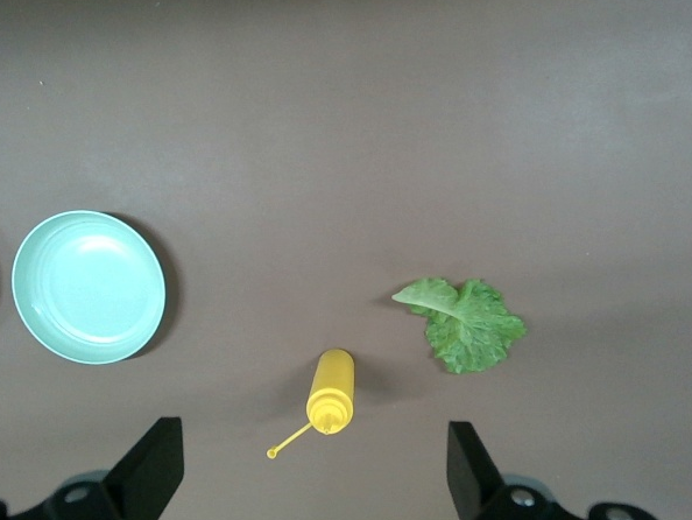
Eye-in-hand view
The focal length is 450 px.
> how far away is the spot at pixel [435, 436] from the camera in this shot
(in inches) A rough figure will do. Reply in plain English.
The range from the camera to the spot at pixel [435, 436] is 24 in.
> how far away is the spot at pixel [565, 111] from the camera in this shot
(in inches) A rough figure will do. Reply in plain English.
The range from the camera to the spot at pixel [565, 111] is 21 in.
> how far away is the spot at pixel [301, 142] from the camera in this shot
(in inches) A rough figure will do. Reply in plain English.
The range from the camera to the spot at pixel [301, 142] is 22 in.
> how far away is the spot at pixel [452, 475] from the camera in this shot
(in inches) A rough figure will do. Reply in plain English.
The range from the camera to the spot at pixel [452, 475] is 5 in.
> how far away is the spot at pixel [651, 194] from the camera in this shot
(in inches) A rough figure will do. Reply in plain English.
The range from the camera to the spot at pixel [651, 194] is 22 in.
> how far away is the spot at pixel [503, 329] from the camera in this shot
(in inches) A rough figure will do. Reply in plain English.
The range from the camera to the spot at pixel [503, 329] is 22 in.
